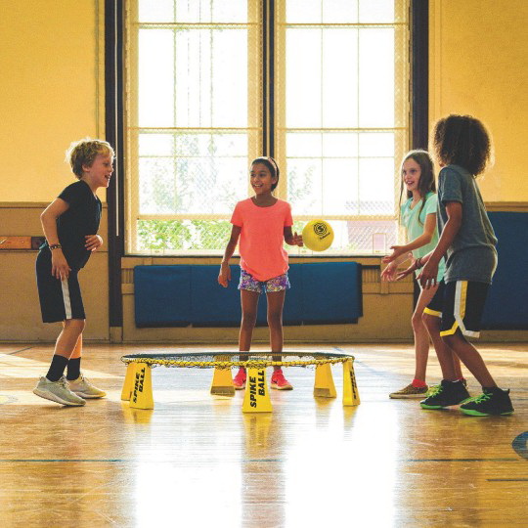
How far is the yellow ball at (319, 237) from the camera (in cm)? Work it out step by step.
Opposite edges: (317, 219), (317, 252)
Actual size ~ 17.4 cm
Size in pixels = 252 - 219 = 33 px
Focal length ~ 1580 px
Distance from the camera = focal length * actual size / size in pixels = 1580 * 17.4 / 33 = 833.1 cm
